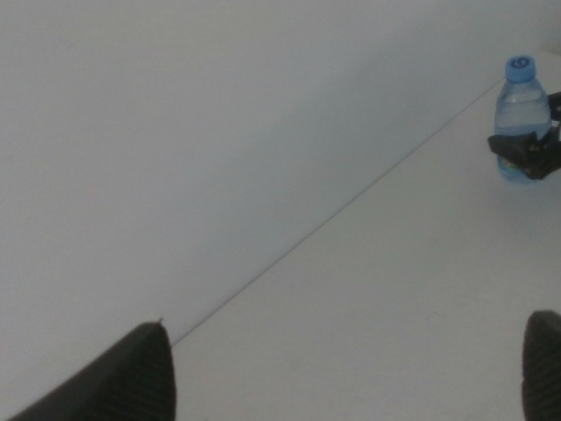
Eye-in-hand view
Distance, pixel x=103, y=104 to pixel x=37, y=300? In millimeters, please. Just about 209 mm.
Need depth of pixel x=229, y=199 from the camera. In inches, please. Roughly 26.3 in.
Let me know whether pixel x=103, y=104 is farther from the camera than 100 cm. no
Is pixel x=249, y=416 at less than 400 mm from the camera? no
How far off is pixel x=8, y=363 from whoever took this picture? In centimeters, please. Depth: 61.1 cm.
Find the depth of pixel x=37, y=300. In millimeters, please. Depth: 595 mm.
